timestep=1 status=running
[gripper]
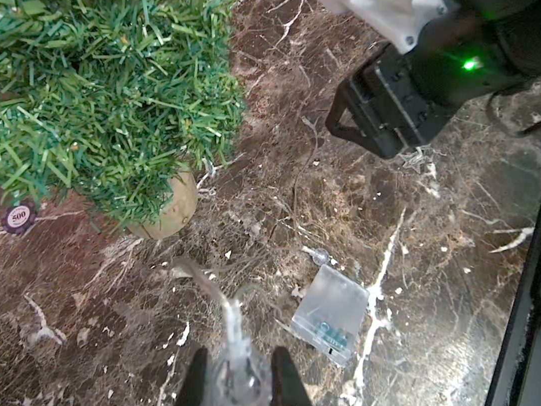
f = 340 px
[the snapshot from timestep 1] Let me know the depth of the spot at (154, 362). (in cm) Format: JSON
{"estimate_cm": 32.5}
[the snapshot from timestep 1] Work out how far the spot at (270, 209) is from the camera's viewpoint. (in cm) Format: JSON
{"estimate_cm": 39.3}
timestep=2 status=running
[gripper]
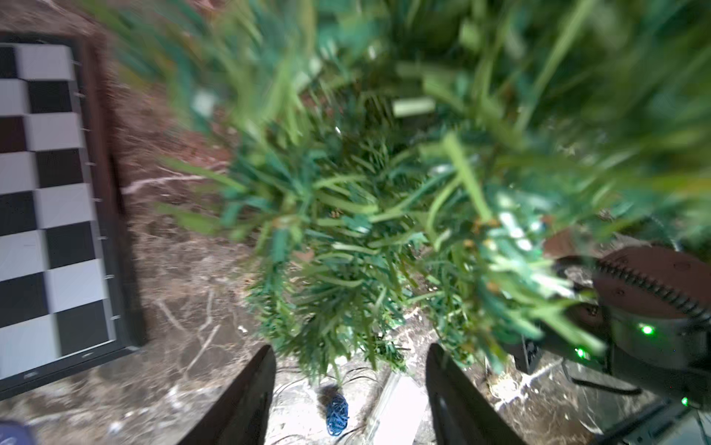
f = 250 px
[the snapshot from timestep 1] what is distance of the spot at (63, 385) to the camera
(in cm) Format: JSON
{"estimate_cm": 31.5}
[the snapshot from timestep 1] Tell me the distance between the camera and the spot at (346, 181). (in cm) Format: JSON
{"estimate_cm": 40.7}
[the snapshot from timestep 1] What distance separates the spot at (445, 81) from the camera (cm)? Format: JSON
{"estimate_cm": 22.2}
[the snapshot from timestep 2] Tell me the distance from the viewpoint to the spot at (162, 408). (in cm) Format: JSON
{"estimate_cm": 22.4}
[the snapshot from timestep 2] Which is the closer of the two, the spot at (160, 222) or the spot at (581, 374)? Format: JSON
{"estimate": "spot at (160, 222)"}
